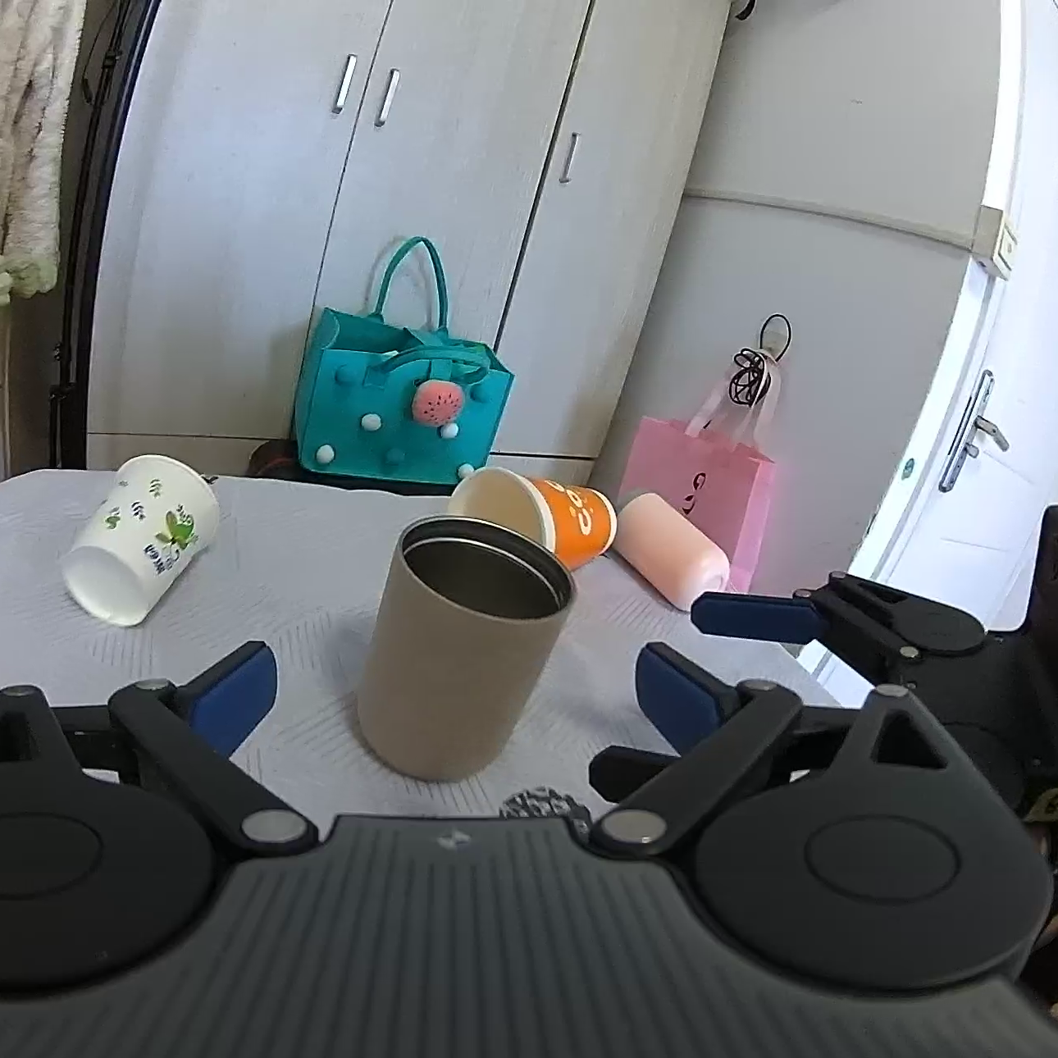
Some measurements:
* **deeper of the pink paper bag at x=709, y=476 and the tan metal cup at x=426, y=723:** The pink paper bag
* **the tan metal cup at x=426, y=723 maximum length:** 4.6 in
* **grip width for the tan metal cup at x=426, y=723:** 2.7 in
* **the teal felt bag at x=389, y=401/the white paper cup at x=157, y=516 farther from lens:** The teal felt bag
